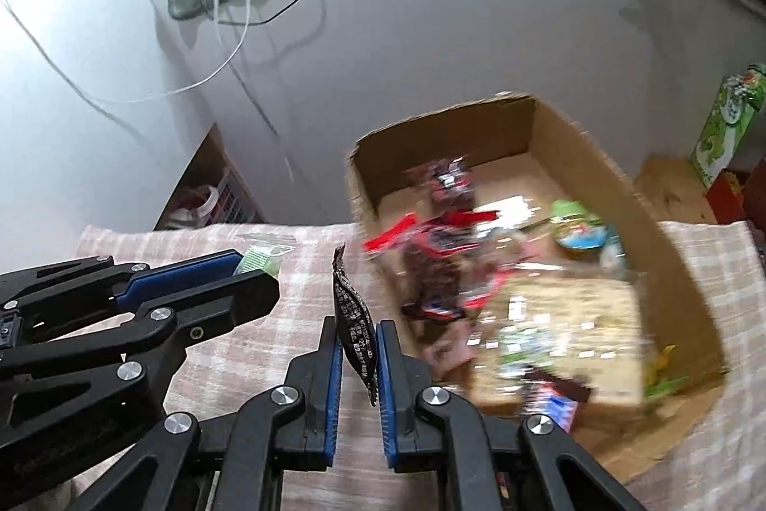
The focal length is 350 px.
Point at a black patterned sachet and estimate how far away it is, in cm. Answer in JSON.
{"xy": [352, 318], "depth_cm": 11.5}
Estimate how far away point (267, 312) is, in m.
0.13
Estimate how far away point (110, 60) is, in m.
0.39
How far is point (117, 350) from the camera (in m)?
0.08
